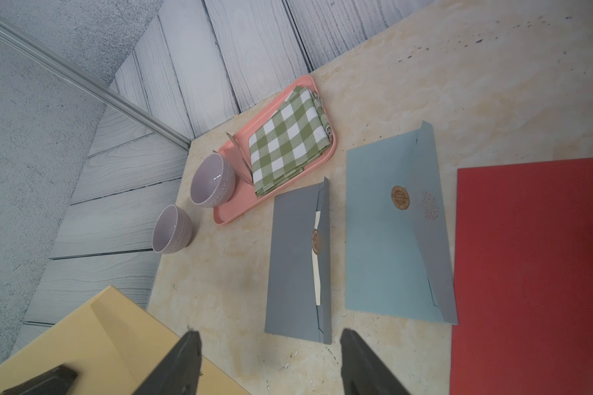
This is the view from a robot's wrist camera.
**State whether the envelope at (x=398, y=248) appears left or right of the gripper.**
Going by the photo, right.

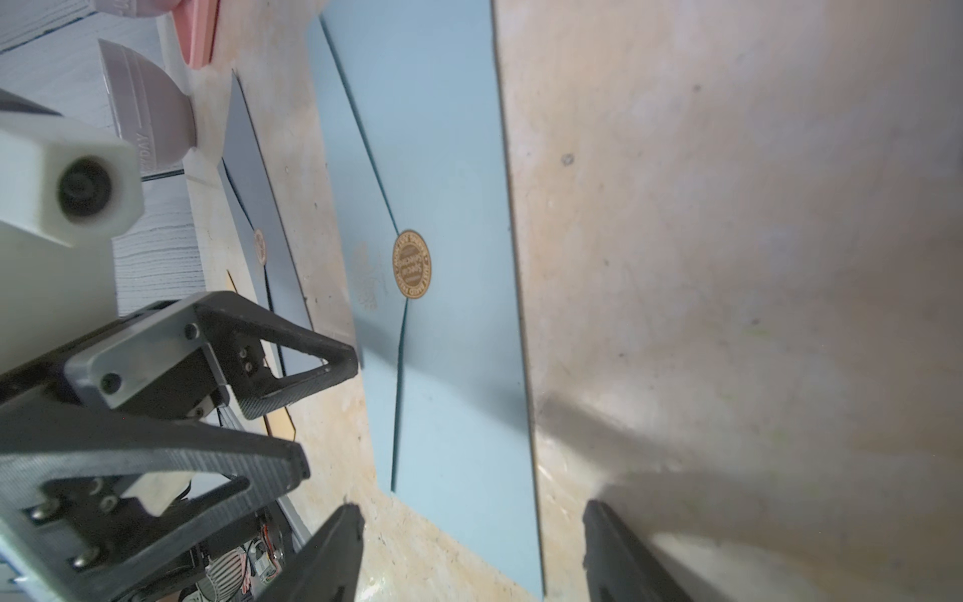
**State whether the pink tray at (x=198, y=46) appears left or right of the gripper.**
Going by the photo, left.

